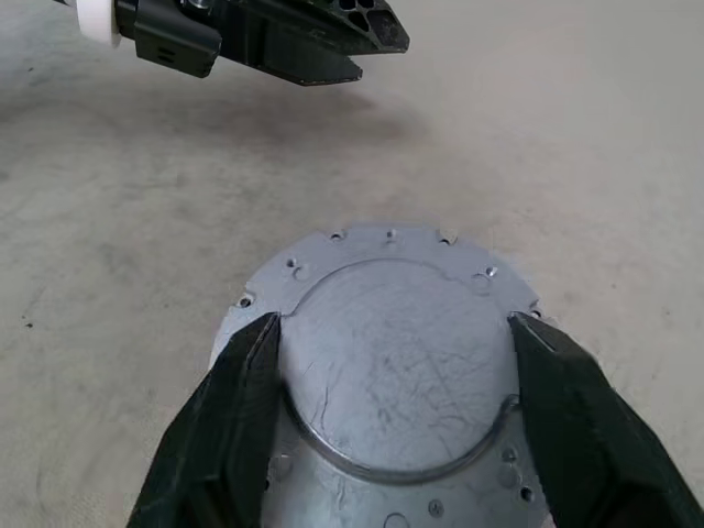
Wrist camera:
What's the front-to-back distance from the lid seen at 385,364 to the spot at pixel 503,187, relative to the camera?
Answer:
8.1cm.
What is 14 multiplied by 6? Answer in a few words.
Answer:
It is 84
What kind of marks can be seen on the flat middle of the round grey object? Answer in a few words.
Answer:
Fine scratches and scuffs
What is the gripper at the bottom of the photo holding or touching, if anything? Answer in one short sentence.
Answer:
Its two black fingers are on either side of a round grey metal-looking part and seem to be gripping it.
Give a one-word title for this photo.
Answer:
Grippers
